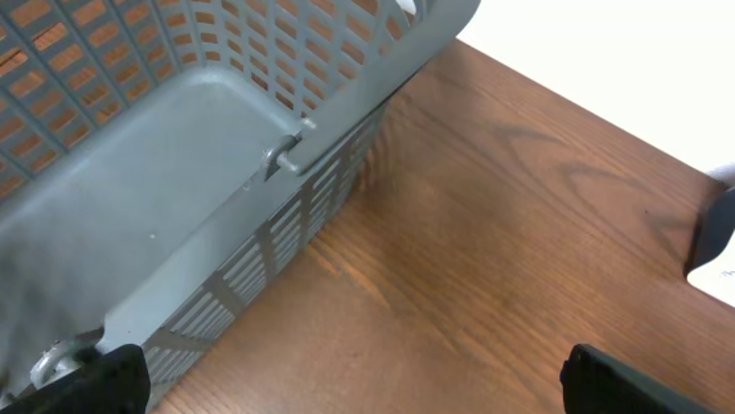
Measured in 3D, the distance from the surface at <309, 292> to the surface at <394, 246> is 3.9 inches.
From the viewpoint of this photo, the surface at <298, 330> is 15.8 inches away.
Relative to the camera, the surface at <643, 24> sits at a depth of 17.5 inches.
How much farther the surface at <620, 64> is than the surface at <309, 292> from the camera: 2.7 inches.
Comparing how far the surface at <394, 246> and the surface at <194, 332> are from the camera, the nearer is the surface at <194, 332>.
The surface at <462, 91> has a depth from the camera of 21.1 inches.
